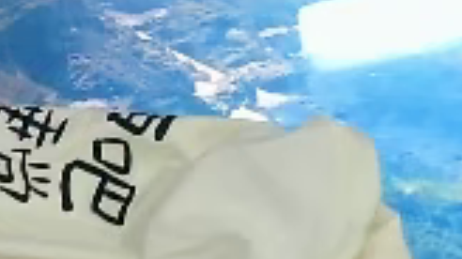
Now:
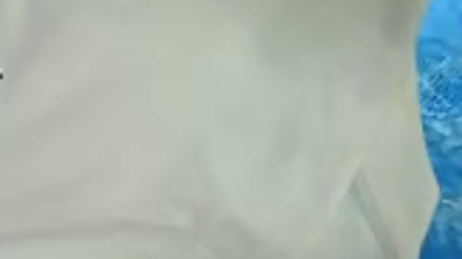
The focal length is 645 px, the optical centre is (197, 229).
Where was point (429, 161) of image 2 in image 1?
[405, 245]
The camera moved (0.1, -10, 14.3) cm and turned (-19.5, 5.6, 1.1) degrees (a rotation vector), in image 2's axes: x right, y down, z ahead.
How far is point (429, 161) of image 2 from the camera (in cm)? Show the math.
Match in image 1: (405, 245)
Lens distortion: small
Without the rotation = (405, 245) rotated by (19.5, -5.6, -1.1) degrees = (344, 17)
Disparity in y = 17 - 161 = -144 px
Pixels from centre = 17 - 229 = -212 px
Depth = (focal length * move down - pixels from centre * move ahead) / disparity = (645 * (-10) - (-212) * 14.3) / (-144) = (-6450 - (-3031.6)) / (-144) = -3418.4 / (-144) = 23.7 cm
